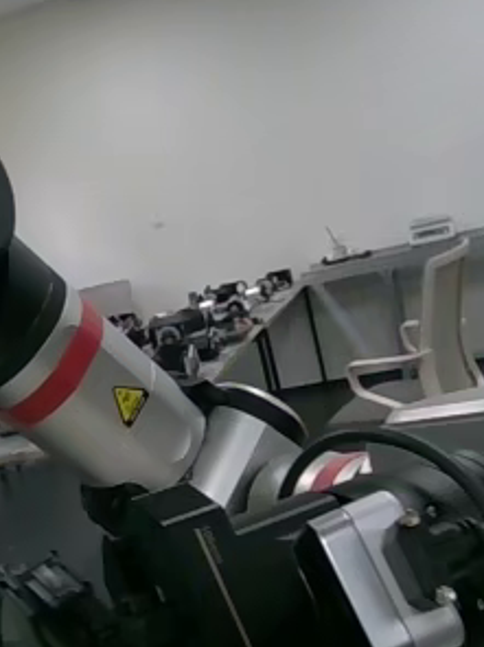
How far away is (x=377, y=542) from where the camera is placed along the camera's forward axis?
0.694ft

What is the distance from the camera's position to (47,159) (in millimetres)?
5435

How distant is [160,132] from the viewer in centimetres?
523.3

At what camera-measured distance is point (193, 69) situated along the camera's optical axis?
202.47 inches

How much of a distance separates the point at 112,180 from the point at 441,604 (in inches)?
208.39

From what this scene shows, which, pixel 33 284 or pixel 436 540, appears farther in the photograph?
pixel 33 284

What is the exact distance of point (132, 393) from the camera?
0.495 meters

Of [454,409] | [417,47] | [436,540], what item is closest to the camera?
[436,540]

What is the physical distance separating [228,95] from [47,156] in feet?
4.011

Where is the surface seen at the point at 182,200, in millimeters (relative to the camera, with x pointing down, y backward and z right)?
(-732, -5245, -362)

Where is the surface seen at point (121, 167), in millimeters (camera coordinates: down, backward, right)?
(-947, -5317, -742)

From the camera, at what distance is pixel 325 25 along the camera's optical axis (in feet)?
16.172

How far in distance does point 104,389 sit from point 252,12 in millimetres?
4876

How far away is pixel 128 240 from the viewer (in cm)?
535.9

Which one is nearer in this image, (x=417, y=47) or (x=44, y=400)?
(x=44, y=400)

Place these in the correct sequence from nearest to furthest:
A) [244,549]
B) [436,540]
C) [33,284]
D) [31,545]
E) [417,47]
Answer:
[436,540] → [244,549] → [33,284] → [31,545] → [417,47]

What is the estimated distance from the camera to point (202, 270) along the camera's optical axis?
526.6 centimetres

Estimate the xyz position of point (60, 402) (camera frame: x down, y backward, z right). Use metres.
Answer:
(0.043, -0.466, -0.100)

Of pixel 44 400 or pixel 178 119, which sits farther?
pixel 178 119

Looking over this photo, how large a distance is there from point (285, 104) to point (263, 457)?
185.25 inches

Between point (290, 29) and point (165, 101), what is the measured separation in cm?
82.4

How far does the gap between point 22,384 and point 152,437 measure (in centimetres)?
8.9

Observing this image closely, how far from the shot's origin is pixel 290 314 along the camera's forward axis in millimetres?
5122
